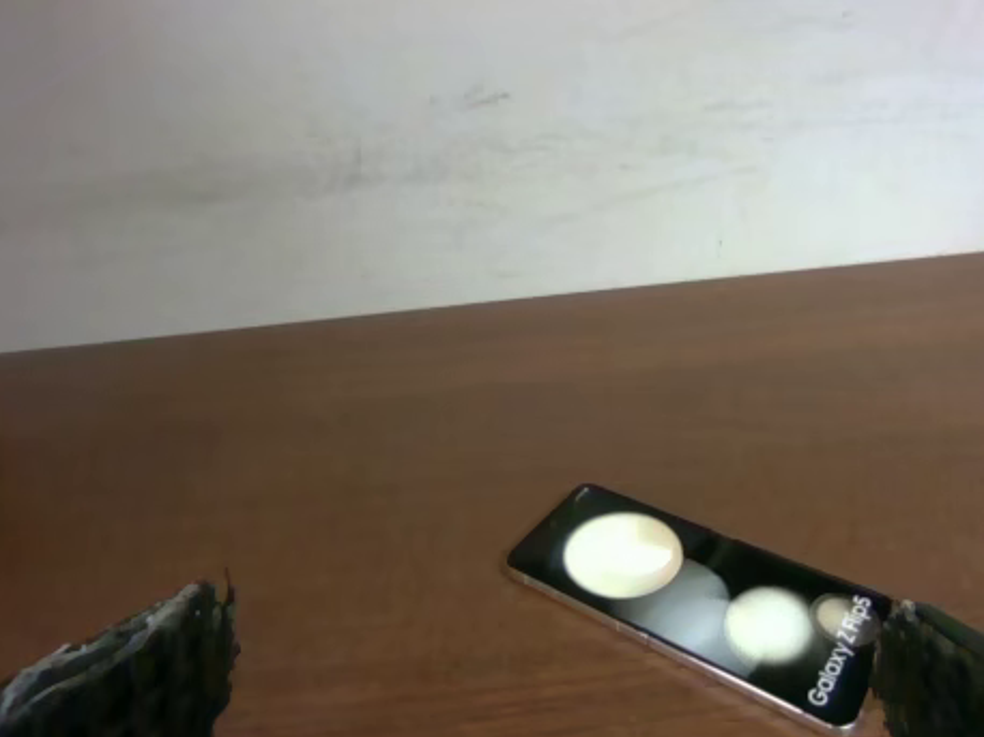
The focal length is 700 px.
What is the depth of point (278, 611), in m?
0.333
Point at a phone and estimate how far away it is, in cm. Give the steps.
Pixel: (770, 624)
Edge pixels: (529, 533), (870, 670)
Size in pixels = sqrt((870 - 529)**2 + (670 - 533)**2) = 367 px
Physical size ~ 16.6 cm
Distance from the camera = focal length * physical size / size in pixels = 700 * 16.6 / 367 = 31.7 cm
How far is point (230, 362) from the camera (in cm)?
57.5
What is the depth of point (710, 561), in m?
0.329
